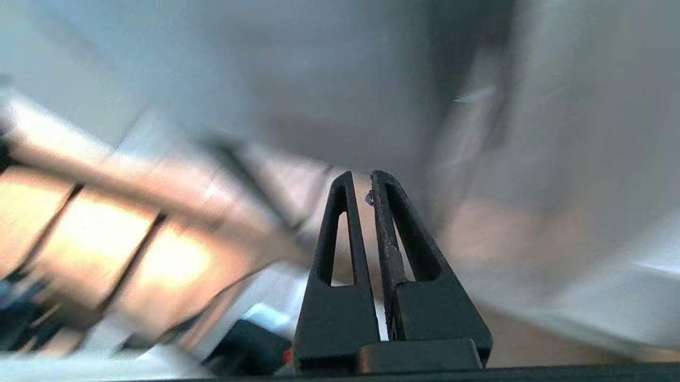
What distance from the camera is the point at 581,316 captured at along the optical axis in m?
0.583

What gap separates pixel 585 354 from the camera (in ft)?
2.150

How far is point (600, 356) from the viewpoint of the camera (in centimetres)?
65.2

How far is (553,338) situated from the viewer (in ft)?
2.232

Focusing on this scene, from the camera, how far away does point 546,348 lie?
67.6 centimetres
